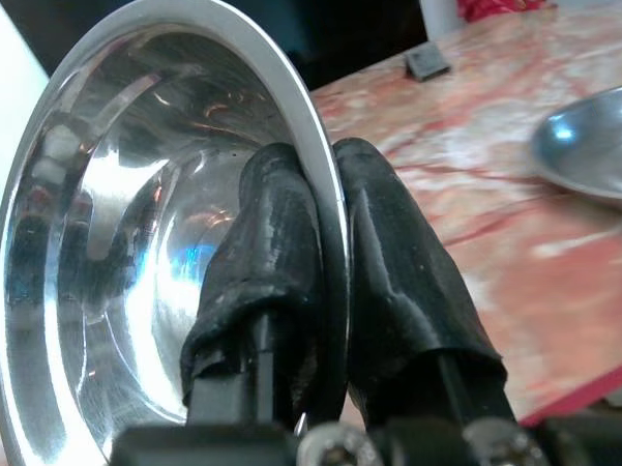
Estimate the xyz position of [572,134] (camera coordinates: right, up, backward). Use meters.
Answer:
(0.217, 0.082, -0.344)

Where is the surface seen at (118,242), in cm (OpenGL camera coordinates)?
(-7.4, -0.4, -16.1)

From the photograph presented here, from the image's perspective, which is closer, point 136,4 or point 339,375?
point 339,375

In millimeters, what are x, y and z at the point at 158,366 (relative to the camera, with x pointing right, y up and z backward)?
(-54, -47, -148)

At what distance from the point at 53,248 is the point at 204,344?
13.0 cm

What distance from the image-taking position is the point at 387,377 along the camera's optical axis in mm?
63

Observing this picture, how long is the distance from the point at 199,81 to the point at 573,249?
0.915 feet

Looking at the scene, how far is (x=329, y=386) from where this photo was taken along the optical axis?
0.218 feet

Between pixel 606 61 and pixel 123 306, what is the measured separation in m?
0.57

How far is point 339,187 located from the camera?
0.07 meters

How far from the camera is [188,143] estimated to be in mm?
146

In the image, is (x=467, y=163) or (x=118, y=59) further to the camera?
(x=467, y=163)

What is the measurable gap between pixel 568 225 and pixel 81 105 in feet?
1.05

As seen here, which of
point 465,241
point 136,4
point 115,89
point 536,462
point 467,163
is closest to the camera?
point 536,462

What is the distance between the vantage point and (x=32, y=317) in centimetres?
15.7

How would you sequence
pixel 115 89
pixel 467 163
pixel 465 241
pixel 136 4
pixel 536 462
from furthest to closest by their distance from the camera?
pixel 467 163
pixel 465 241
pixel 115 89
pixel 136 4
pixel 536 462

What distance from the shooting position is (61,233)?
162 mm

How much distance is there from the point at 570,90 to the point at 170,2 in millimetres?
487

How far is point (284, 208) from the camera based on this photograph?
0.06 meters

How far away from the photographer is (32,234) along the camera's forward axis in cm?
15.8

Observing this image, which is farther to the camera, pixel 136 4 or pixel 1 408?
pixel 1 408

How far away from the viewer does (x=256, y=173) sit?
74 millimetres

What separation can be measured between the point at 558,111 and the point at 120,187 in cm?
34.2
